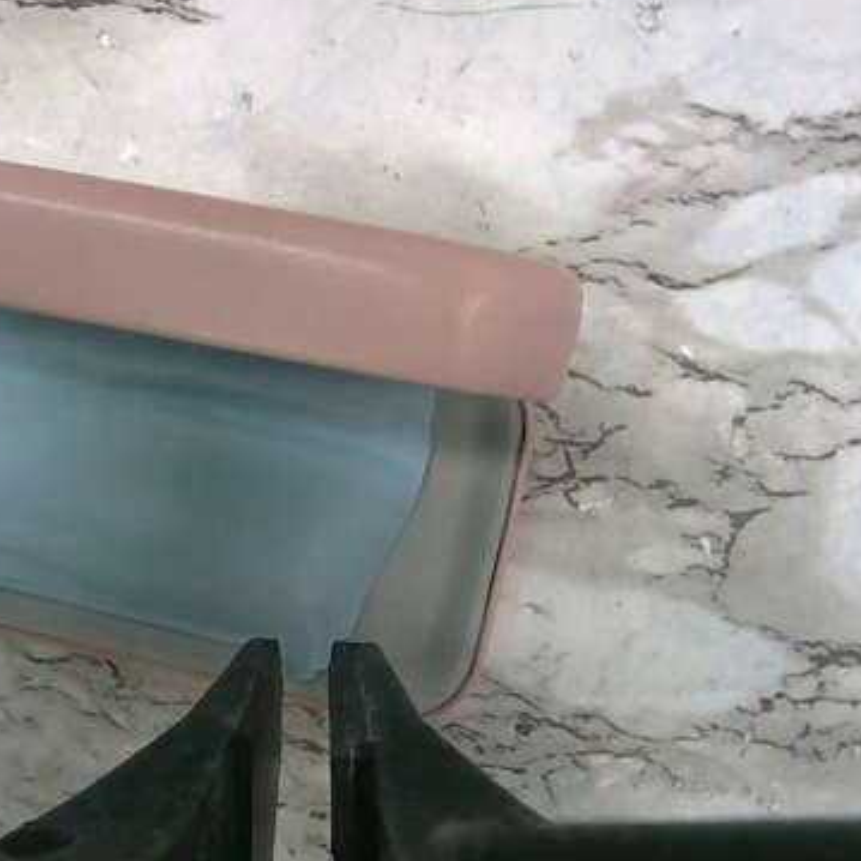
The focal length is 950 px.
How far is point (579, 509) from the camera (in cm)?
17.5
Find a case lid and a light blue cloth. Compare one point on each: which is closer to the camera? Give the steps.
Case lid: pixel (322, 291), depth ~ 9.4 cm
Light blue cloth: pixel (219, 495), depth ~ 18.3 cm
Comparison: 9.4 < 18.3
Closer to the camera: case lid
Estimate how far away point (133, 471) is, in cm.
18.4
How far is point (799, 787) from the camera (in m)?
0.17
